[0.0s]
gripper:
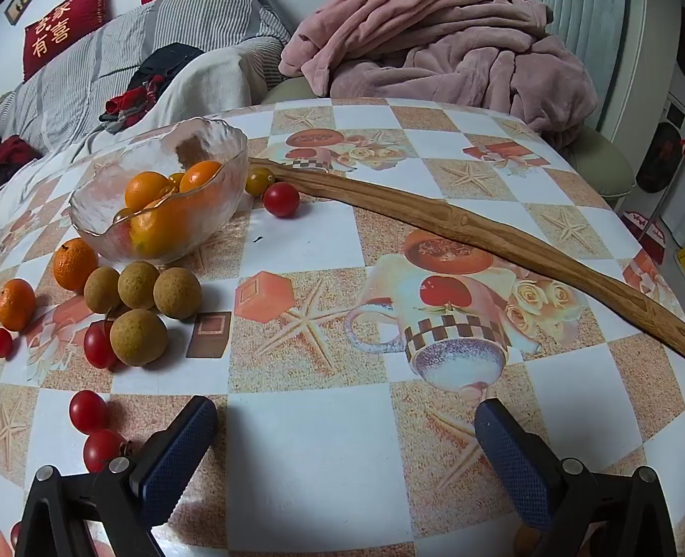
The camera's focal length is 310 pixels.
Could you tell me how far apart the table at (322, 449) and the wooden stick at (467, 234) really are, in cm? Roughly 13.6 centimetres in a straight line.
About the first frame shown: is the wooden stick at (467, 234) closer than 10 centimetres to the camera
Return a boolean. False
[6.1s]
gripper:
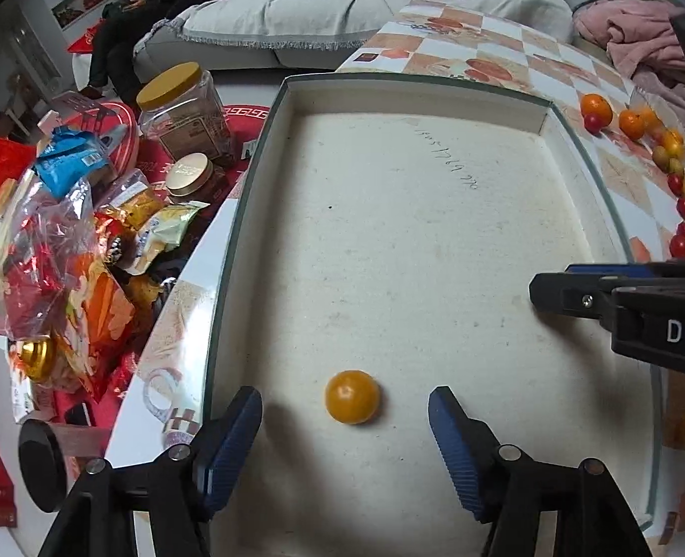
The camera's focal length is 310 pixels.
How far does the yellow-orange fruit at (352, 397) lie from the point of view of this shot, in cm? Roughly 10.9 centimetres from the viewpoint.
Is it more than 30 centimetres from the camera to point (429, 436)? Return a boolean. False
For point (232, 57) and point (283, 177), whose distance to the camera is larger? Point (232, 57) sits farther back.
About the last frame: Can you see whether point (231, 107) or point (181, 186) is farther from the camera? Point (231, 107) sits farther back.
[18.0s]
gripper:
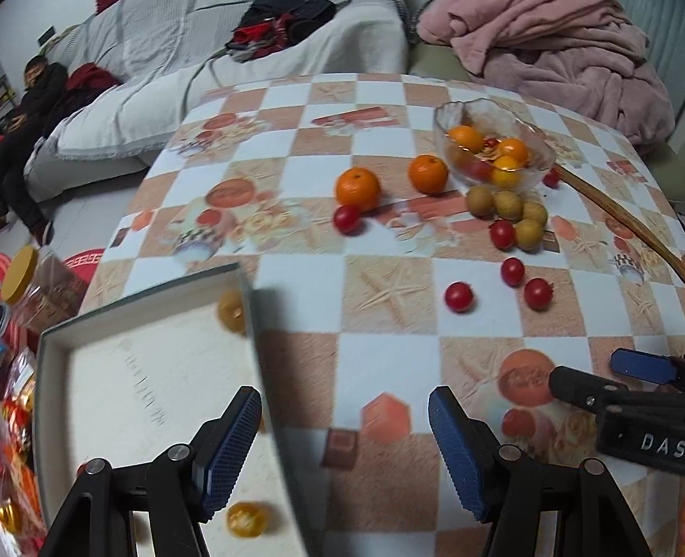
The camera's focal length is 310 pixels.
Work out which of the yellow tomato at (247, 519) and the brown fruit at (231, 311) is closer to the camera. Should be the yellow tomato.
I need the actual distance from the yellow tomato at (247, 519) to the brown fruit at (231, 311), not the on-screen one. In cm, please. Best guess: 12.5 centimetres.
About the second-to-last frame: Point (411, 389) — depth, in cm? It's about 12.5 centimetres away.
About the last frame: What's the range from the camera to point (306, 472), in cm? It's roughly 15.4 centimetres from the lens.
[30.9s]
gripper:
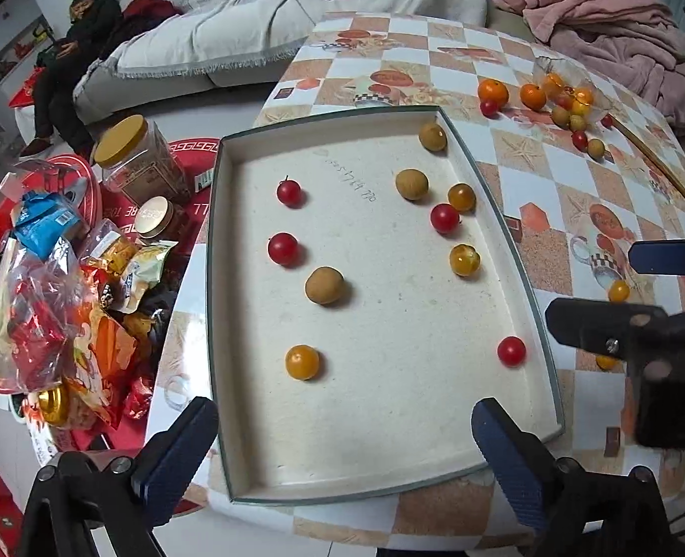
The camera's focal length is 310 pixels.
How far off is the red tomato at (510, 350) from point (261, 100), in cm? That's roughly 136.7 centimetres.
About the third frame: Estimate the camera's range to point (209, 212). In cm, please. Somewhere near 27.0 centimetres.
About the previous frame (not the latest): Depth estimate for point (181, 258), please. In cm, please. Its depth is about 24.3 centimetres.
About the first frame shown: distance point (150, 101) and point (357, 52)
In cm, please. Roughly 63.7 centimetres.
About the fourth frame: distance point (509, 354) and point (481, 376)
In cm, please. That's roughly 2.4 centimetres.
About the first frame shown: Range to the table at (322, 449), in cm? Somewhere near 9.9 centimetres.
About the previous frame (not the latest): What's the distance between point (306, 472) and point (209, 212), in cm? ~23.6 centimetres
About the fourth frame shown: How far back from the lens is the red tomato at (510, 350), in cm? About 18.0 centimetres from the camera.
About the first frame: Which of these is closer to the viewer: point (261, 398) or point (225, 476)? Point (225, 476) is closest.
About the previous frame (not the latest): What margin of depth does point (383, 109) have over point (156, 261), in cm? I'd say 11.1 centimetres.
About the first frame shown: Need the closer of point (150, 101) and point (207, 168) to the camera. The nearer one is point (207, 168).
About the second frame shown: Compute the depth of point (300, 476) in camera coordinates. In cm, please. 11.2 centimetres.
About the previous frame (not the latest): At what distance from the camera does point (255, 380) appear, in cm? It's about 18.3 centimetres away.
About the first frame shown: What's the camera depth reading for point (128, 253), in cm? The camera is 13.5 centimetres from point (128, 253).
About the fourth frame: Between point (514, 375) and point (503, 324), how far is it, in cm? Roughly 3.8 centimetres in a straight line.
